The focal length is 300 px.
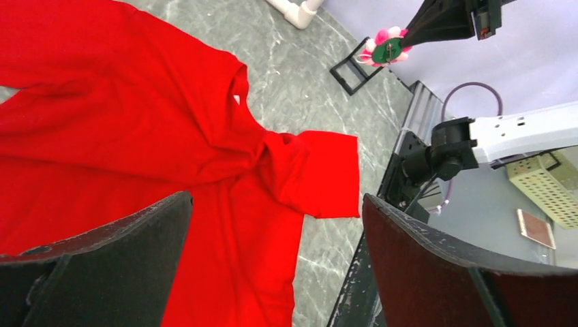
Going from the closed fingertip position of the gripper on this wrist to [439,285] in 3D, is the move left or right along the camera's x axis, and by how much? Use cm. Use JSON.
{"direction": "right", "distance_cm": 4.4}

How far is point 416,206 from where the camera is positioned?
57.7cm

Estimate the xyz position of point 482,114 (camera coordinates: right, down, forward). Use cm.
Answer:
(49.9, -13.1, 74.7)

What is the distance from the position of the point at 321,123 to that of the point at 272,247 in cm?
24.8

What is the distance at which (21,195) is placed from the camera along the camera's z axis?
0.975 feet

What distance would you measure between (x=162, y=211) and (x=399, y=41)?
1.196 ft

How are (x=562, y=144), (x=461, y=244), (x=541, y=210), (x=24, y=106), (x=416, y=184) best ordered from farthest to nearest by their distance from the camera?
1. (x=541, y=210)
2. (x=416, y=184)
3. (x=562, y=144)
4. (x=24, y=106)
5. (x=461, y=244)

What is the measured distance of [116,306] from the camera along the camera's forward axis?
8.5cm

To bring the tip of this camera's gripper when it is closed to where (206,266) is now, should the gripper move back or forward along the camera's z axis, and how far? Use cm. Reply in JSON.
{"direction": "forward", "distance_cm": 20.8}

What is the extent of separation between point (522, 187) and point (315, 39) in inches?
26.97

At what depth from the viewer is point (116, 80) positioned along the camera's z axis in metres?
0.381

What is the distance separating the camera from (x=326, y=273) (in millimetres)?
438

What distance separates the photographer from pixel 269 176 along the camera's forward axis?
38.2 centimetres

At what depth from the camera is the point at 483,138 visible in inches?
17.91

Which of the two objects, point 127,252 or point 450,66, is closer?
point 127,252

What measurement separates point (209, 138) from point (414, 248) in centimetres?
35.8

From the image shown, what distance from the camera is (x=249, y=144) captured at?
0.368 m

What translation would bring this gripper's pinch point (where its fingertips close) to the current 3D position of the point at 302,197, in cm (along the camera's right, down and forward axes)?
(2.9, 3.2, 30.6)

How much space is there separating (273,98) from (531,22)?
0.536m

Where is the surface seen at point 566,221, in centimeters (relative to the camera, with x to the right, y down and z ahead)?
(79.1, 16.1, 82.9)

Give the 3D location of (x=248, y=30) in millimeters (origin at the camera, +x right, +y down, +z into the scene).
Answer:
(-73, -248, 538)

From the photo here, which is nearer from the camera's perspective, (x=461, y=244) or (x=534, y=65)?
(x=461, y=244)

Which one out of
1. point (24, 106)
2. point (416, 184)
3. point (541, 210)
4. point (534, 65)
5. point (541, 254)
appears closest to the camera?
point (24, 106)

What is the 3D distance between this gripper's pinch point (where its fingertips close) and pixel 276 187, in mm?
249

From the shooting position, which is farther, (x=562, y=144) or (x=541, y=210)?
(x=541, y=210)

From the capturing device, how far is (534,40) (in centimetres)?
59.2
